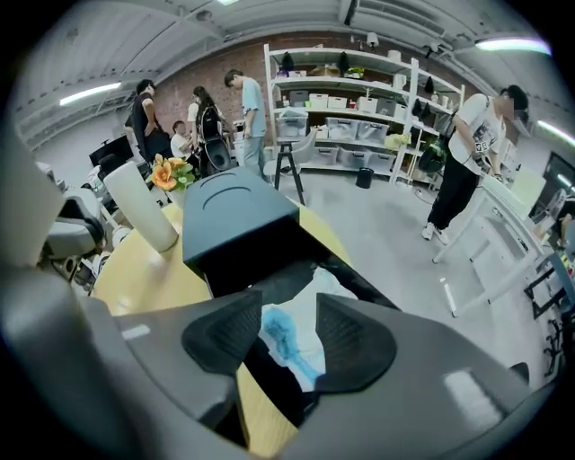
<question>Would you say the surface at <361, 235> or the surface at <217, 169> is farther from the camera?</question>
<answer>surface at <217, 169></answer>
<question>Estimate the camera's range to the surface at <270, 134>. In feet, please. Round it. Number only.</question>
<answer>7</answer>
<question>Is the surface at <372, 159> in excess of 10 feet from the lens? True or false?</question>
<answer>false</answer>
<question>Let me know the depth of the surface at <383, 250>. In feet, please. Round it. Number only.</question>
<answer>4</answer>
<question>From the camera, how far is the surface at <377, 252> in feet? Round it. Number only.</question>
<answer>4</answer>
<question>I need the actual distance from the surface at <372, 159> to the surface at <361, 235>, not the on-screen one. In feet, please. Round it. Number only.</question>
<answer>4</answer>
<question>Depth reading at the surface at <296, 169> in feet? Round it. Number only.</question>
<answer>4</answer>
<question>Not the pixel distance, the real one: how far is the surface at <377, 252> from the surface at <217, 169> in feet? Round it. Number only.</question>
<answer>7</answer>
